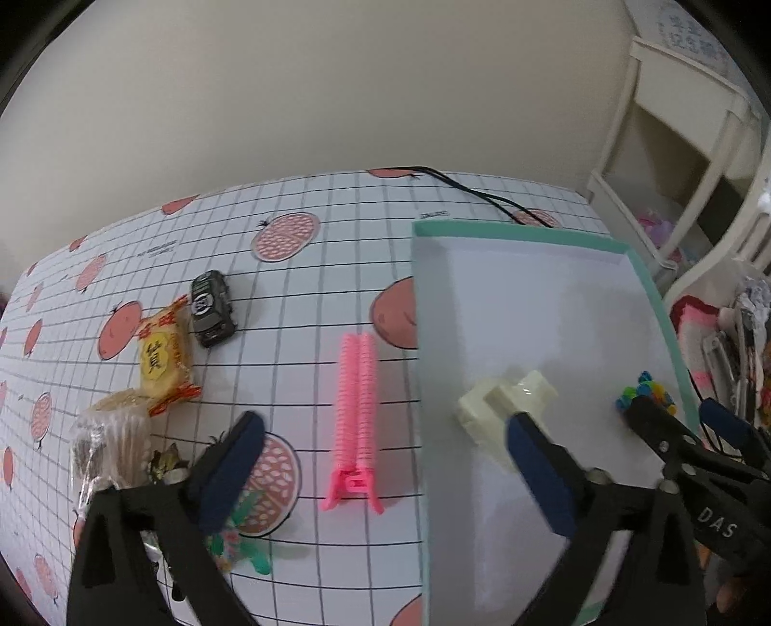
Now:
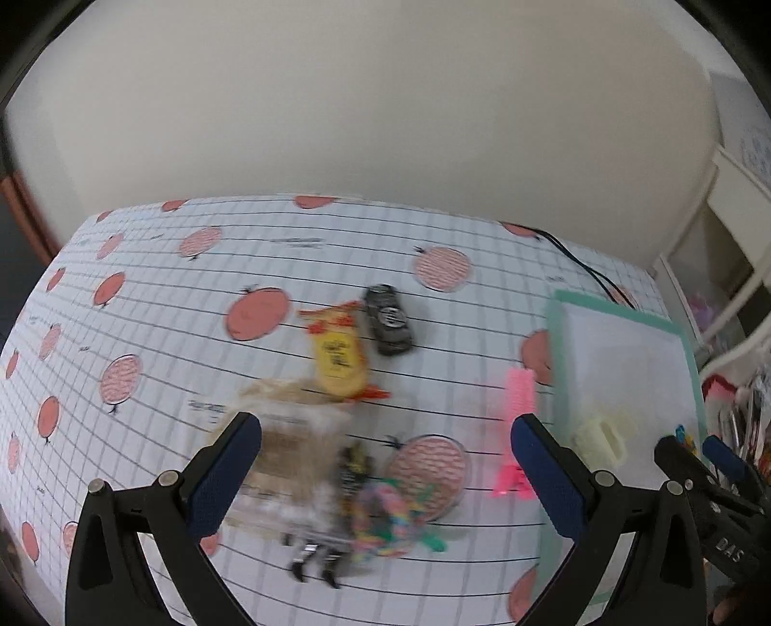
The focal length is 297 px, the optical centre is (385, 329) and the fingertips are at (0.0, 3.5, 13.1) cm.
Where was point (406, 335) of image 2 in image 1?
[216, 320]
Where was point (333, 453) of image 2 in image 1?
[138, 458]
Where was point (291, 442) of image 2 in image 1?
[99, 450]
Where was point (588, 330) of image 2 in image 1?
[477, 265]
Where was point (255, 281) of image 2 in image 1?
[120, 299]
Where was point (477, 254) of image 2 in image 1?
[329, 210]
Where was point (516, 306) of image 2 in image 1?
[371, 257]
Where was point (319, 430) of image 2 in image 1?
[115, 434]
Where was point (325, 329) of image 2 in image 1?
[149, 331]
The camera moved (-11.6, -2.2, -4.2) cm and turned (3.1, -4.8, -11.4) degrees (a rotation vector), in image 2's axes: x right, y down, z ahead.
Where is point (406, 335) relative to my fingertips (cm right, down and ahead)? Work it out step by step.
In image 1: (216, 320)
Lens distortion: too large to triangulate
Depth: about 23.2 cm
Right of the camera = (x - centre x) * depth / focal length = (406 - 385) * 23.2 / 297 = 1.6 cm
Down from the camera = (y - centre y) * depth / focal length = (335 - 329) * 23.2 / 297 = 0.5 cm
From the fingertips = (right, down, depth) - fingertips = (1.6, 0.5, 23.2) - (0.0, 3.5, 13.1) = (1.6, -3.0, 10.1) cm
Would the fingertips close on that exact spot? no
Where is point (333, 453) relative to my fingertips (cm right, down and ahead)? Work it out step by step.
In image 1: (138, 458)
Lens distortion: too large to triangulate
Depth: about 16.9 cm
Right of the camera: about -3.2 cm
Down from the camera: about 7.6 cm
From the fingertips = (right, down, depth) - fingertips = (-3.2, 7.6, 16.9) - (0.0, 3.5, 13.1) = (-3.2, 4.1, 3.8) cm
Would the fingertips close on that exact spot? no
